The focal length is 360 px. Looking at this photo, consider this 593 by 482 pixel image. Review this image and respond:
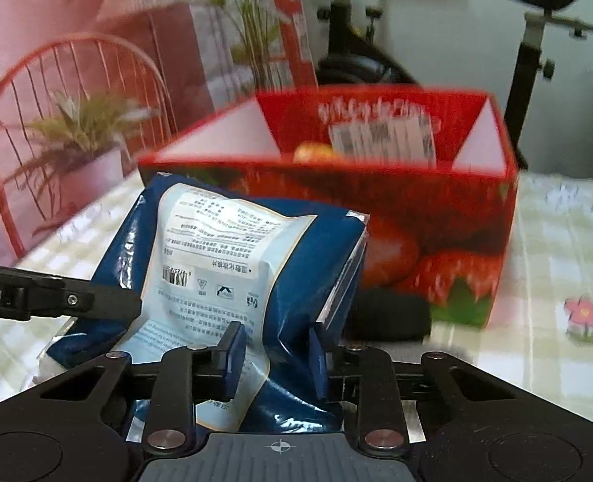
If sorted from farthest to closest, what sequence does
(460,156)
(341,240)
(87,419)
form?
(460,156) > (341,240) > (87,419)

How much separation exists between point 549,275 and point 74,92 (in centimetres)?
76.5

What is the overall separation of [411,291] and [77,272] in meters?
0.391

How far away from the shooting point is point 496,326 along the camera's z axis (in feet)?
0.831

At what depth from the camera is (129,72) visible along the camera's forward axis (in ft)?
2.080

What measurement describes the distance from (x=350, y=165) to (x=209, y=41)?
71.5 cm

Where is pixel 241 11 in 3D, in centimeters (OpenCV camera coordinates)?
(-13.0, -58.0, 79.4)

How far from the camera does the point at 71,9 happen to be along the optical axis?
0.489m

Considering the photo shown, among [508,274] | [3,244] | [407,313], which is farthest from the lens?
[3,244]

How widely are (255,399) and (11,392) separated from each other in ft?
0.985

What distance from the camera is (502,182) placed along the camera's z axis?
187mm

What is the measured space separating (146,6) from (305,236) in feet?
2.406

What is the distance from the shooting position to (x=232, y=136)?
1.395ft

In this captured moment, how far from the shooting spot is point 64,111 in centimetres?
55.2

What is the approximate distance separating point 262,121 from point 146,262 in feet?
1.155

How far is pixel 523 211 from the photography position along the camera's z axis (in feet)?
1.230

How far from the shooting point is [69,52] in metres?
0.521

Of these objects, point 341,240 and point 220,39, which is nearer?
point 341,240

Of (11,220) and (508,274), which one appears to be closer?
(508,274)

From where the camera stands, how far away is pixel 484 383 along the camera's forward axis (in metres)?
0.071

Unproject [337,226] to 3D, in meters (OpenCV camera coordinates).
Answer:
(0.017, -0.006, 0.157)

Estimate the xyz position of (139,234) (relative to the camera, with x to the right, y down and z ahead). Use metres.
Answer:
(-0.081, -0.004, 0.179)
